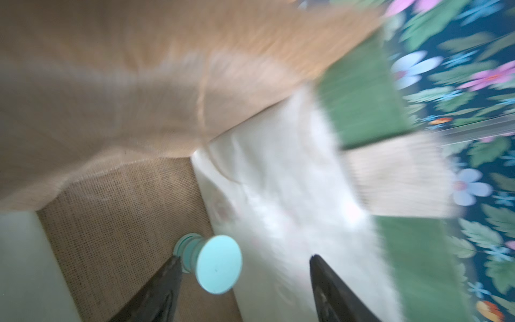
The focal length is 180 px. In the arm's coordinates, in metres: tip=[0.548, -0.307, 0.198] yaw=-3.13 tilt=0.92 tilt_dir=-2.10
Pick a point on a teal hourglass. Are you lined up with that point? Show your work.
Teal hourglass: pixel (214, 263)
Going straight down, the gripper lands at: (175, 237)
Gap right in the picture: about 0.013 m
Gap up in the picture: about -0.014 m
Picture right, in the arm's axes = (cos(yaw), sin(yaw)) = (cos(-3.13), sin(-3.13)) = (-1.000, -0.012)
Picture up, in the arm's axes = (-sin(yaw), cos(yaw)) = (0.012, -1.000)
Move = gap right * picture right + gap up * picture up = 0.013 * (-1.000, -0.012) + (-0.014) * (0.012, -1.000) = (-0.013, 0.014) m
Target = tip + move = (0.548, -0.307) + (-0.013, 0.014) = (0.535, -0.293) m
Distance to move = sqrt((-0.013)^2 + 0.014^2) = 0.019 m
Lined up (within 0.02 m)? 0.019 < 0.02, so yes
